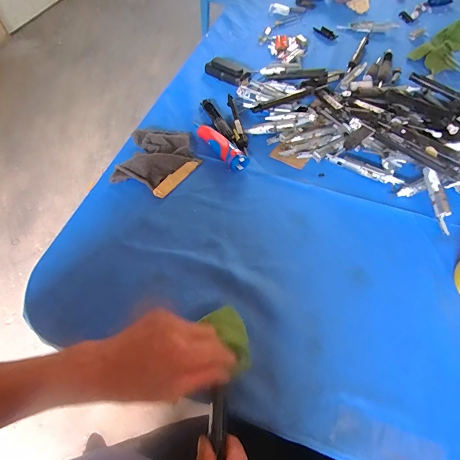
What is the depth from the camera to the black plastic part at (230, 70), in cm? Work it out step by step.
Edges: (206, 62), (249, 79)
Physical size parallel to the image plane ≈ 10.5 cm
Size in the image = √((249 - 206)² + (79 - 62)²) = 46 px
Focal length ≈ 310 px
Depth = focal length · physical size / size in the image = 310 · 10.5 / 46 = 70.8 cm
